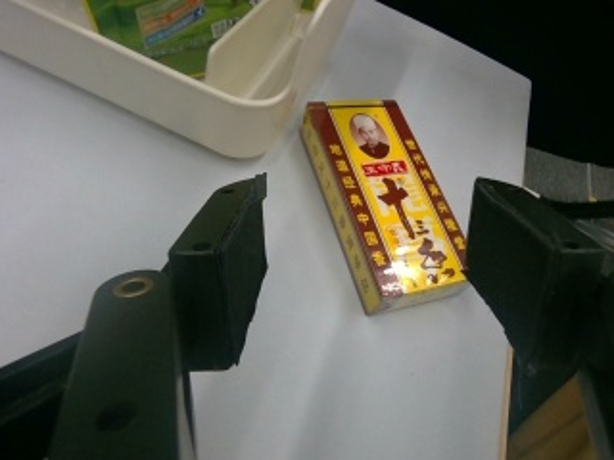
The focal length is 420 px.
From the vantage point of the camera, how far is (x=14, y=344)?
0.541 feet

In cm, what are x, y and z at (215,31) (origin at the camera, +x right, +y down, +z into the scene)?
(-4.8, -10.5, 22.4)

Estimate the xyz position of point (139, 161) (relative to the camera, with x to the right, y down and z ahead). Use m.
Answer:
(-0.085, -0.035, 0.219)

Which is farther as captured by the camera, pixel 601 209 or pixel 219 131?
pixel 601 209

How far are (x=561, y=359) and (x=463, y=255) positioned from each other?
0.129 metres

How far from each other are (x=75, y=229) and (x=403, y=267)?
0.149 m

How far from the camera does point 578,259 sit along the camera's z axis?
71mm

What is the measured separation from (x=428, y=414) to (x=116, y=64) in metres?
0.212

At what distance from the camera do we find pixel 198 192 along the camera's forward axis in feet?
0.712

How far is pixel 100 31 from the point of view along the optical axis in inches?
7.39

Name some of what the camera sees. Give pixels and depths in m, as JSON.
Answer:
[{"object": "box", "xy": [386, 202], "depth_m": 0.211}]

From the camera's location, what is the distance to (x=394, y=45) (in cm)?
32.8

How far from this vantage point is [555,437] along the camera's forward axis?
227mm

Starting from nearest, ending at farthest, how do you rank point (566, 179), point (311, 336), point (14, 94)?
1. point (311, 336)
2. point (14, 94)
3. point (566, 179)

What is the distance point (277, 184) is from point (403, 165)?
71 millimetres

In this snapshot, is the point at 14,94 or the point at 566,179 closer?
the point at 14,94

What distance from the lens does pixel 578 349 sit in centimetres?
7.7

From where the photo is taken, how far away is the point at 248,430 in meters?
0.166
